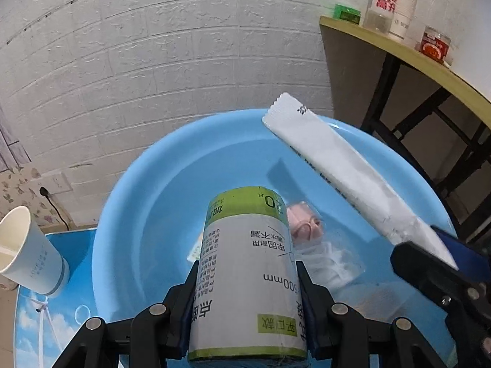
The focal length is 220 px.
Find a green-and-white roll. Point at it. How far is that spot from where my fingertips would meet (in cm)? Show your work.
Where the fingertips would meet: pixel (248, 267), depth ≈ 13.1 cm
Green-and-white roll: pixel (248, 329), depth ≈ 6.4 cm
Ahead = object depth − fingertip depth = 6.4 − 13.1 = -6.7 cm
Right of the fingertips ≈ 0.0 cm
Down from the fingertips ≈ 0.3 cm
Total distance = √(ahead² + right² + down²) = √((-6.7)² + 0.0² + 0.3²) = 6.7 cm
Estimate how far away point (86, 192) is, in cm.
62.9
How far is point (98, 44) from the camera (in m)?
0.308
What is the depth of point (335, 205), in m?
0.225
